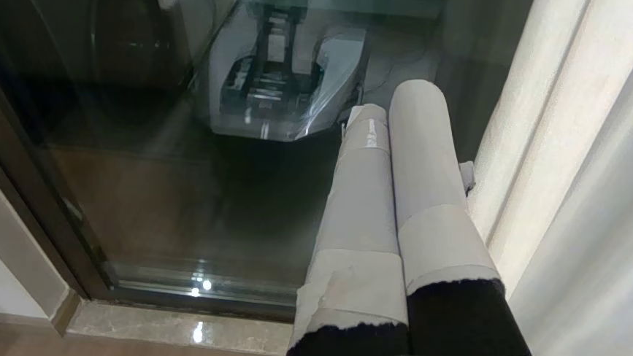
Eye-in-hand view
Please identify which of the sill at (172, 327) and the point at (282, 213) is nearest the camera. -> the point at (282, 213)
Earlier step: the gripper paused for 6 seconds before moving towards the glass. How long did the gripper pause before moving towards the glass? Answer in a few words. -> 6 seconds
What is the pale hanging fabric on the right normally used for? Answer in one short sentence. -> It is used to block light and give privacy.
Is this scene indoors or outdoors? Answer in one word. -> Indoors
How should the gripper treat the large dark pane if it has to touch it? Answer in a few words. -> Press gently, without knocking the glass.
